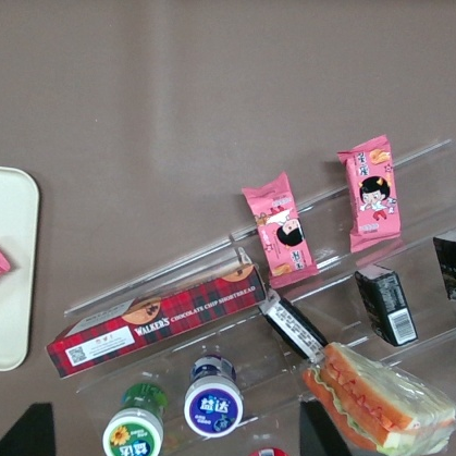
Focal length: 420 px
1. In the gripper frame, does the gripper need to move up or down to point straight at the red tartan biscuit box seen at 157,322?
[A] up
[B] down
[B]
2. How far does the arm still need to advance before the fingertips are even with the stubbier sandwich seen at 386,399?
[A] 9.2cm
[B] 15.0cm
[B]
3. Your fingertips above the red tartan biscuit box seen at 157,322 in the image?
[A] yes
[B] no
[B]
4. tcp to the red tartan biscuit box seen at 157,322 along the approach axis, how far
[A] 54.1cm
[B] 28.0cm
[B]
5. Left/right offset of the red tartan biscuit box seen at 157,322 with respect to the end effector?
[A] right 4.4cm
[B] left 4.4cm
[B]
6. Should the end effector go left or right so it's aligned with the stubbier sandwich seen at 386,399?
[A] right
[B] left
[A]
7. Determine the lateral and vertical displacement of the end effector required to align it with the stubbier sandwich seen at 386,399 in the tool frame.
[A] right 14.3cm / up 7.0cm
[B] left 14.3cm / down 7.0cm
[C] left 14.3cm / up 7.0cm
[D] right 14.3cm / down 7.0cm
[D]
